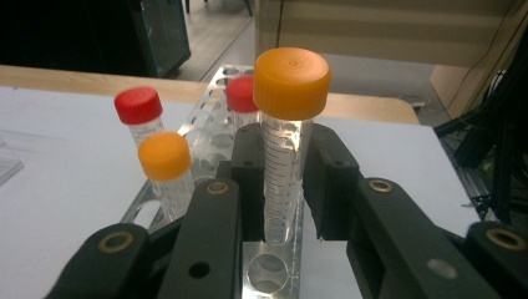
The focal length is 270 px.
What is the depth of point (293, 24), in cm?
135.0
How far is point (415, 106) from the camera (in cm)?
165.3
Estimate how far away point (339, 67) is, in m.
2.085
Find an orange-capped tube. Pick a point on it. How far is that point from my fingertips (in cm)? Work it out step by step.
Where the fingertips would meet: pixel (285, 165), depth ≈ 11.2 cm
Orange-capped tube: pixel (163, 152), depth ≈ 11.0 cm
Forward = object depth - fingertip depth = 11.0 - 11.2 = -0.2 cm
Right of the fingertips ≈ -5.0 cm
Down from the fingertips ≈ -0.5 cm
Total distance = √(forward² + right² + down²) = √((-0.2)² + (-5.0)² + (-0.5)²) = 5.0 cm
